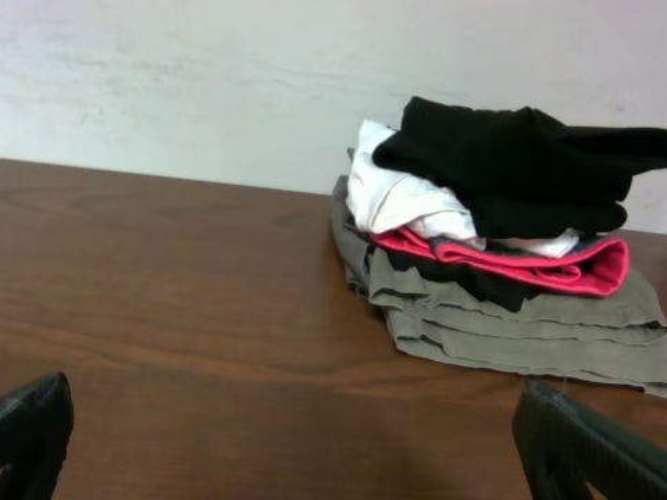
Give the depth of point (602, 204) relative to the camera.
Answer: 35.9cm
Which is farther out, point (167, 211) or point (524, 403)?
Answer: Point (167, 211)
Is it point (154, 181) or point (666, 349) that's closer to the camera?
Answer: Point (666, 349)
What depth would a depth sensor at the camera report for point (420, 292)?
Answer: 36.0cm
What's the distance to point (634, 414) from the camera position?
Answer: 35.3cm
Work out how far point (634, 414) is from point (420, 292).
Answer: 17.9cm
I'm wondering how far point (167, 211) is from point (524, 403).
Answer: 48.4cm
